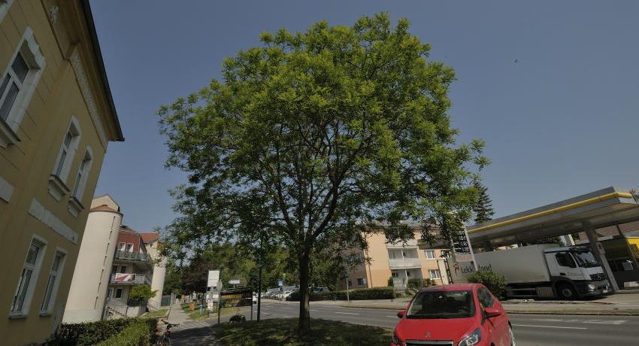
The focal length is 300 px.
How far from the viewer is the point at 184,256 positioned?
1276cm

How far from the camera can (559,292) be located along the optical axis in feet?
65.3

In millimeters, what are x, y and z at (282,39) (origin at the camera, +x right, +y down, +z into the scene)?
(-1443, -5175, 11695)

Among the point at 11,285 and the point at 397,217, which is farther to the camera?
the point at 397,217

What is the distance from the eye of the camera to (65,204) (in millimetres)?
9359

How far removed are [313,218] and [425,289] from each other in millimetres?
6131

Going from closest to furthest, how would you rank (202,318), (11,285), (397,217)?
(11,285) → (397,217) → (202,318)

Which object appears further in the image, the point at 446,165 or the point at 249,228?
the point at 249,228

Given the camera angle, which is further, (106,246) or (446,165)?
(106,246)

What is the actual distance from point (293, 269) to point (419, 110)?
372 inches

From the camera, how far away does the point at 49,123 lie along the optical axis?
7.32 metres

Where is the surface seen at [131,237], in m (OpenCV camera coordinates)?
(-27.56, 9.45, 44.31)

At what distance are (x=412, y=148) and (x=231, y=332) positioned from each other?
12618mm

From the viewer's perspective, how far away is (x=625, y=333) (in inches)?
387

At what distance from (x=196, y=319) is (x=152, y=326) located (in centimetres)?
1677

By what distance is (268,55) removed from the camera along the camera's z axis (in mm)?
11188

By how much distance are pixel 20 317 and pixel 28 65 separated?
233 inches

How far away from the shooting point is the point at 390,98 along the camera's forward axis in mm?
9906

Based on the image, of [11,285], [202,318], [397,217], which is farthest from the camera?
[202,318]

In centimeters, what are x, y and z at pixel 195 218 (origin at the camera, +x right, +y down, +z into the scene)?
(-488, 180, 1191)

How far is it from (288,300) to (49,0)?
174ft

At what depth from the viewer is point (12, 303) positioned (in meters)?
6.97

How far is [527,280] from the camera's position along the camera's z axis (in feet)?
69.7
